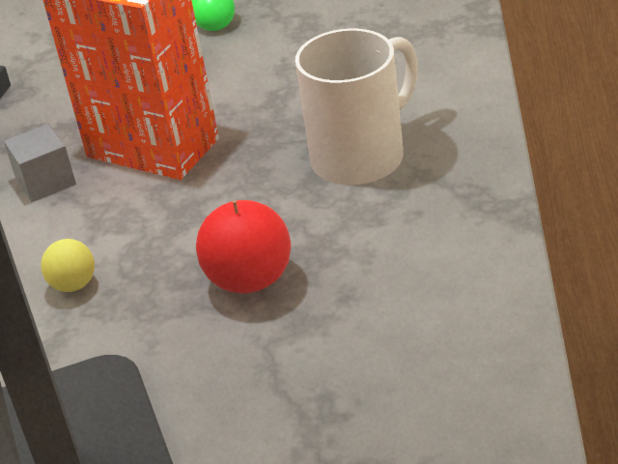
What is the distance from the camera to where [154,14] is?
1034 mm

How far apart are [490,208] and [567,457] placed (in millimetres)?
254

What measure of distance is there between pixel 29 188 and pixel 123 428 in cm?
29.1

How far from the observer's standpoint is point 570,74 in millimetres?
2420

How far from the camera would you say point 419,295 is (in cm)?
98.0

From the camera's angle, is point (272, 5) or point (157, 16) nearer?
point (157, 16)

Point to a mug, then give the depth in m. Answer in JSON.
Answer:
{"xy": [354, 107], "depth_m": 1.043}

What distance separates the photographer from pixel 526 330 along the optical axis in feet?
3.084

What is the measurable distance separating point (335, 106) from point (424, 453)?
30.0cm

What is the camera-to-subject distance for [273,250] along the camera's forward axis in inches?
38.19

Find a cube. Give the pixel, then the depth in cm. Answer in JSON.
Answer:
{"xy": [40, 162], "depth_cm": 110.7}

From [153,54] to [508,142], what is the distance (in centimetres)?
29.5

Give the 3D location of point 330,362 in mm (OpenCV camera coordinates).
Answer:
(15, 90, 938)

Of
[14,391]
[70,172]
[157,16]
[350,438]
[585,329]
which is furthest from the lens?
[585,329]

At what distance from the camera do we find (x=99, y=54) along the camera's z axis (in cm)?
107.4

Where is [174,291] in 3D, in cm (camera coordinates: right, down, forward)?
(-10.0, 4.4, 101.6)

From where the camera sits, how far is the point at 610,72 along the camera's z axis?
2412 millimetres

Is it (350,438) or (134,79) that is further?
(134,79)

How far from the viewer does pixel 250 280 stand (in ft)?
3.189
